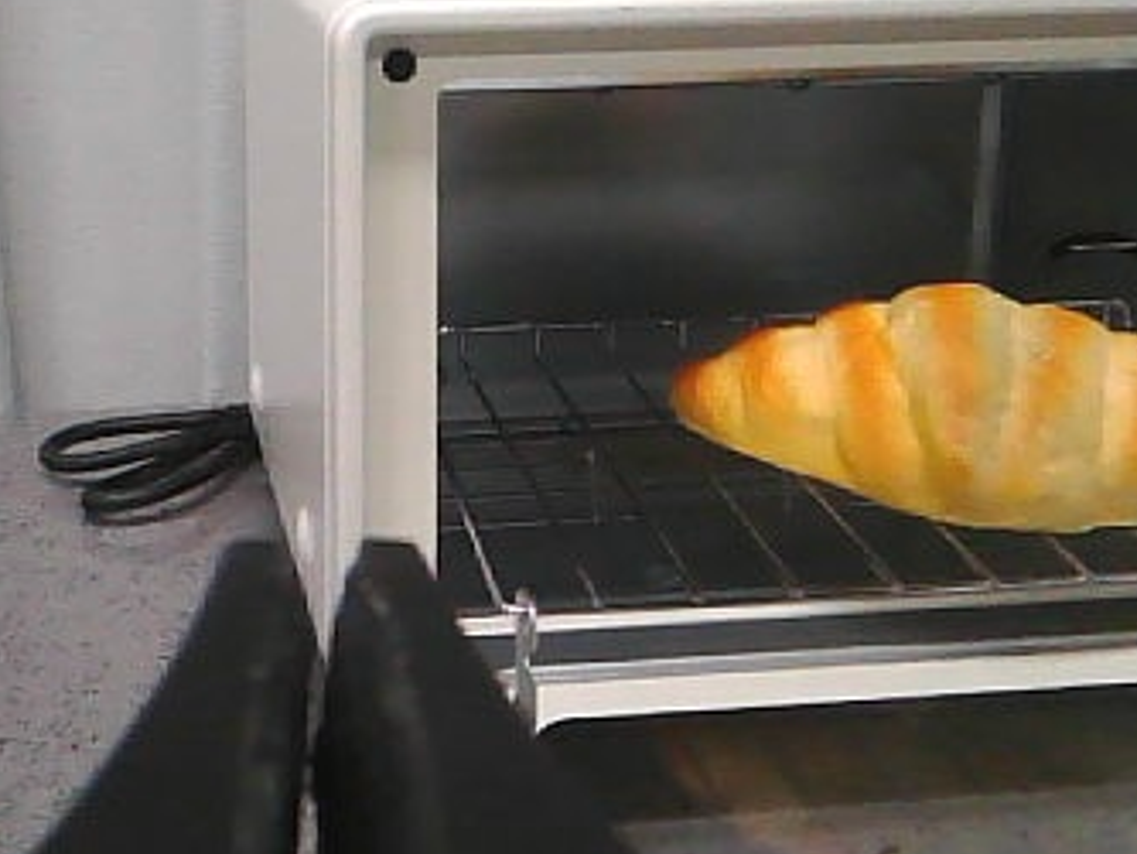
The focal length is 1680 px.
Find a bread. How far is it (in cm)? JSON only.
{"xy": [957, 404], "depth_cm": 39.7}
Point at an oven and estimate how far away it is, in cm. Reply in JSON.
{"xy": [1005, 783], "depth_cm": 43.7}
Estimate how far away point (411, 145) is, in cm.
39.5
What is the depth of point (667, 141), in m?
0.64
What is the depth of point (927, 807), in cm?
42.8
